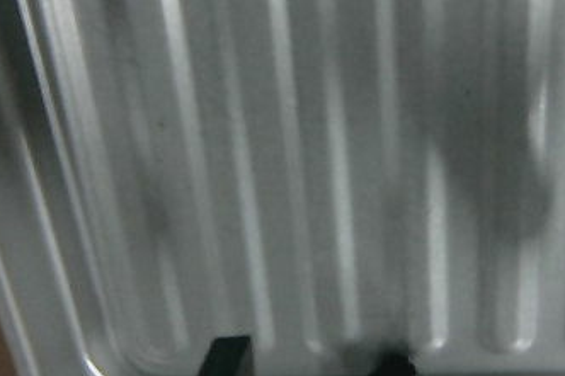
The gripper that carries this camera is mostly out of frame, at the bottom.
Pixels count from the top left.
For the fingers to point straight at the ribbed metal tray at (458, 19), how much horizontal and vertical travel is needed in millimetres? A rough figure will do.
Shift it 3 mm to the right and 70 mm up.
